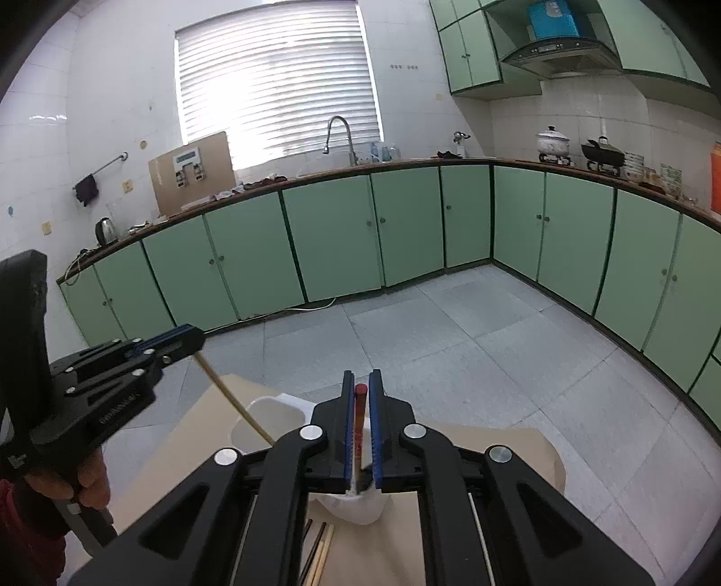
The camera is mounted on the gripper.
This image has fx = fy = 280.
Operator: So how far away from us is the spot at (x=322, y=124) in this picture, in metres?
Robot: 1.661 metres
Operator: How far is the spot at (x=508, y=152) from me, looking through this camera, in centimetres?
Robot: 190.7 centimetres
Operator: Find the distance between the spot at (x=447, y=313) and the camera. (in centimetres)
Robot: 146.1 centimetres
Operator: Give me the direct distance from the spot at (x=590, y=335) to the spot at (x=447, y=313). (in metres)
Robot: 0.829 metres
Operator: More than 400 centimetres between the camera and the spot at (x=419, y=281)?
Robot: No
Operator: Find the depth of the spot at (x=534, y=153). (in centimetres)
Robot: 163.3 centimetres
